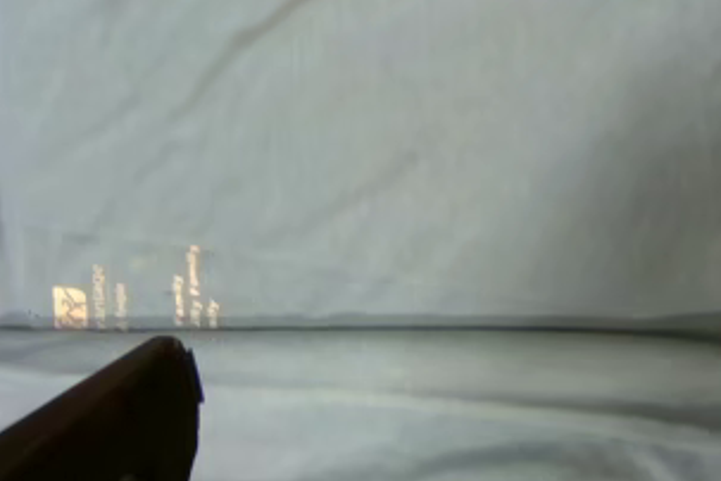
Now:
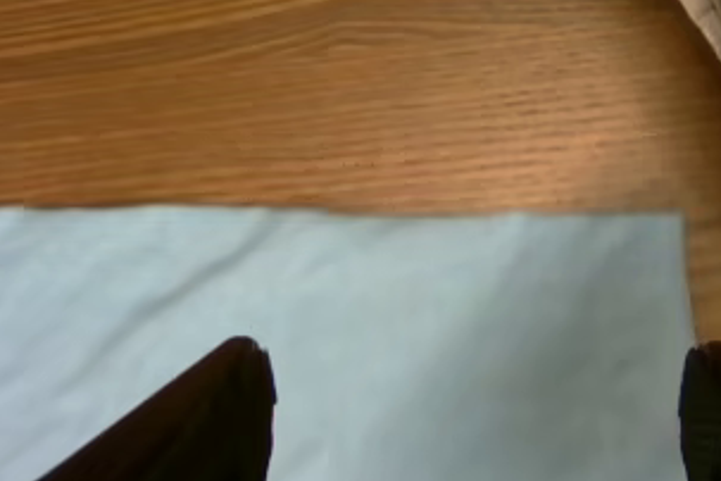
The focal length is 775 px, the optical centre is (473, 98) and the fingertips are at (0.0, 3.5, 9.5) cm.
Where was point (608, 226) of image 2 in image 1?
out of view
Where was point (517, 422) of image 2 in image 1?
[612, 127]
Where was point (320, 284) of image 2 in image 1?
[408, 4]
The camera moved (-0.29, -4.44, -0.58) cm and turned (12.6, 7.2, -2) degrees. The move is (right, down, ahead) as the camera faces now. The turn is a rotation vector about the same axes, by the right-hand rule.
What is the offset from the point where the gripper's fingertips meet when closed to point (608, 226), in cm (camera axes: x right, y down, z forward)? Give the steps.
Same point in image 1: out of view, so can't triangulate
Depth by eye ≈ 29.3 cm
Right of the camera = (x - centre x) * depth / focal length = (608 - 473) * 29.3 / 775 = 5.1 cm
Down from the camera = (y - centre y) * depth / focal length = (226 - 98) * 29.3 / 775 = 4.8 cm
From the fingertips = (right, down, depth) - fingertips = (5.1, 4.8, 29.3) - (0.0, 3.5, 9.5) = (5.1, 1.3, 19.8) cm
If I closed now, would that point be between the fingertips? no
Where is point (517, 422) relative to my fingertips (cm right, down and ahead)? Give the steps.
Same point in image 1: (612, 127)
Lens distortion: small
Without the rotation = (612, 127) rotated by (-12.6, -7.2, 2) degrees = (512, 304)
Disparity in y = 304 - 422 = -118 px
Pixels from centre = 304 - 98 = 206 px
Depth = (focal length * move down - pixels from centre * move ahead) / disparity = (775 * (-4.44) - 206 * (-0.58)) / (-118) = (-3441 - (-119.48)) / (-118) = -3321.52 / (-118) = 28.1 cm
Right of the camera = (x - centre x) * depth / focal length = (517 - 473) * 28.1 / 775 = 1.6 cm
Down from the camera = (y - centre y) * depth / focal length = (422 - 98) * 28.1 / 775 = 11.7 cm
From the fingertips = (right, down, depth) - fingertips = (1.6, 11.7, 28.1) - (0.0, 3.5, 9.5) = (1.6, 8.2, 18.6) cm
If I closed now, would that point be between the fingertips? no
